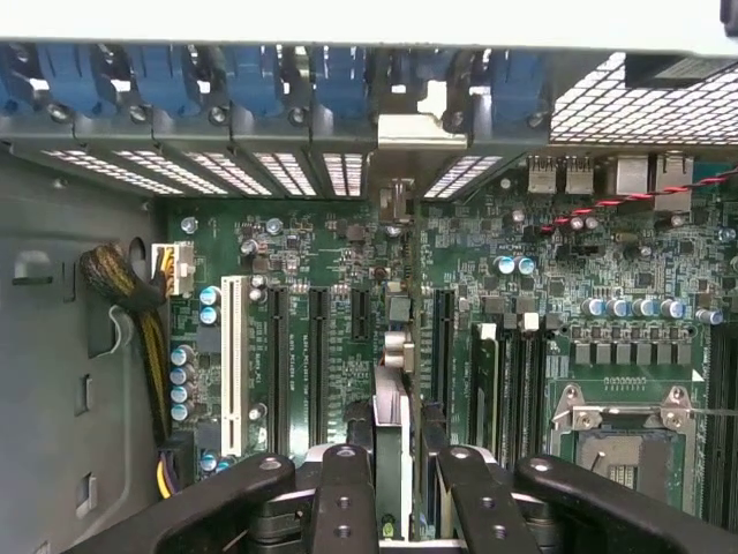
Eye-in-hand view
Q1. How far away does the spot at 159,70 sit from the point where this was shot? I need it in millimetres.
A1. About 100 millimetres.

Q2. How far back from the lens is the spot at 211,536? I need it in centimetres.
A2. The depth is 8.4 centimetres.

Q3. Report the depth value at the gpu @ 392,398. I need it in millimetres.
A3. That's 141 millimetres.

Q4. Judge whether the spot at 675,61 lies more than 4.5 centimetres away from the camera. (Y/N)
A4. Y

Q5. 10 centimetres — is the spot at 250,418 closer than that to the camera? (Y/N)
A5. N

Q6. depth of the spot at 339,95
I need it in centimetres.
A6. 10.5 centimetres, roughly.

